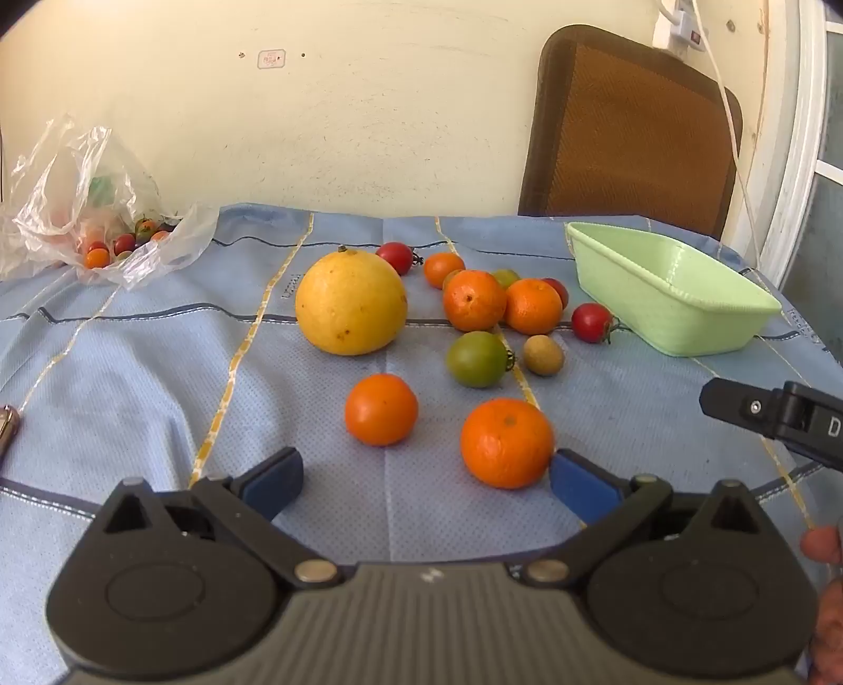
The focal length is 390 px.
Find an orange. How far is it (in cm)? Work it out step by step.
Location: (507, 438)
Edge pixels: (500, 488), (513, 399)
Apparent size = sqrt((513 - 500)**2 + (488 - 399)**2) = 90 px
True size ~ 3.6 cm
Depth = focal length * true size / apparent size = 390 * 3.6 / 90 = 15.6 cm
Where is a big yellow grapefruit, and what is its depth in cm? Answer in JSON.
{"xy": [349, 298], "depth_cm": 19.5}
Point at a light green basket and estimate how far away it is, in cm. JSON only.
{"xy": [683, 301], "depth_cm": 21.5}
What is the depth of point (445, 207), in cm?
48.8
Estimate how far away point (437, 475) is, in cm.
15.9
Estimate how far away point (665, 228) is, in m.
0.497
